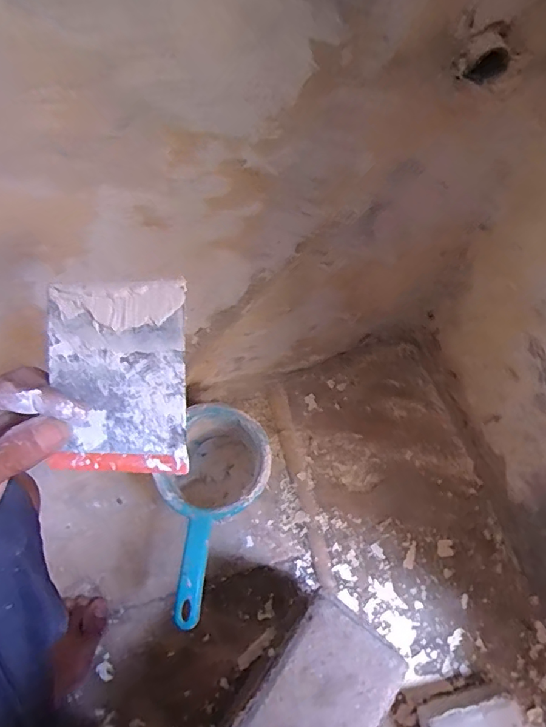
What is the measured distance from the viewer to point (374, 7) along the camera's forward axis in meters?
0.285

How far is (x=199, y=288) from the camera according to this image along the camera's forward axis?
0.503m

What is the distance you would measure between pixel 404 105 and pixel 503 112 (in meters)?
0.090

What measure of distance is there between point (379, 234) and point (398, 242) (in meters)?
0.036

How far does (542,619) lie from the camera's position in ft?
1.984

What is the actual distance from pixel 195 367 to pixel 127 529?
0.849 ft

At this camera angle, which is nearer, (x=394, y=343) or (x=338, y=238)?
(x=338, y=238)

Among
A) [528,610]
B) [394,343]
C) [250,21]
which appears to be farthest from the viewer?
[394,343]

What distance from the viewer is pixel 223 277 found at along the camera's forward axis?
49.5cm

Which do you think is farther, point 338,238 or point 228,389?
point 228,389

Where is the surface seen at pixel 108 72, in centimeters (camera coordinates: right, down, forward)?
(-9.8, -17.3, 28.4)

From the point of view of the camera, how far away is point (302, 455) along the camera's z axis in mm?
707

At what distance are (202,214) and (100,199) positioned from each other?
0.275 feet

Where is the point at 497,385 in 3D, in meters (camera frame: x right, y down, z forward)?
(0.274, 0.027, 0.584)

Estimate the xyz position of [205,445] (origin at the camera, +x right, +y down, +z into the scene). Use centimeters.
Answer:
(-10.1, 12.4, 71.8)

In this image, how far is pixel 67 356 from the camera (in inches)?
10.38

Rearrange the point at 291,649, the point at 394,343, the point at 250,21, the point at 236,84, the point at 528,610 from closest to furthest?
the point at 250,21 → the point at 236,84 → the point at 291,649 → the point at 528,610 → the point at 394,343

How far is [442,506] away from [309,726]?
34.6 centimetres

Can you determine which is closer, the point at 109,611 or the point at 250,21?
the point at 250,21

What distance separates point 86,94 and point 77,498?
583 mm

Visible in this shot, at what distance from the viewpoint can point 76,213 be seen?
374 mm

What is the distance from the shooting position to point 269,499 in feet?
2.265

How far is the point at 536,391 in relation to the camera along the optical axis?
0.503 meters
